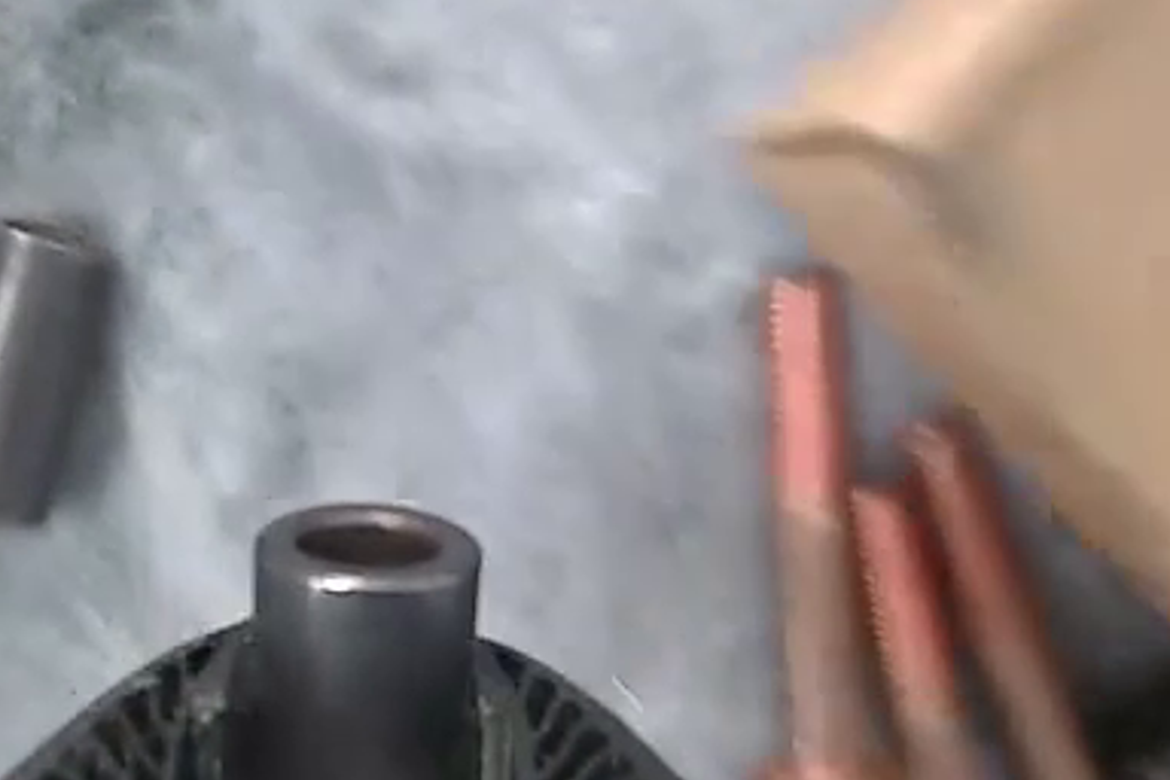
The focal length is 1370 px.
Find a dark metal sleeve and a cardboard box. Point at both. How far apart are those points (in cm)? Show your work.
Dark metal sleeve: pixel (364, 604), depth ≈ 10.9 cm
Cardboard box: pixel (1150, 239), depth ≈ 17.2 cm
Gap across the image ≈ 10.2 cm
Depth gap = 17.2 - 10.9 = 6.3 cm
Total distance = √(gap across the image² + depth gap²) = √(10.2² + 6.3²) = 12.0 cm
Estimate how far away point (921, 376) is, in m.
0.18
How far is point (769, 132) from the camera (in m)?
0.17
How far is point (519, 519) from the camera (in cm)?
17.8
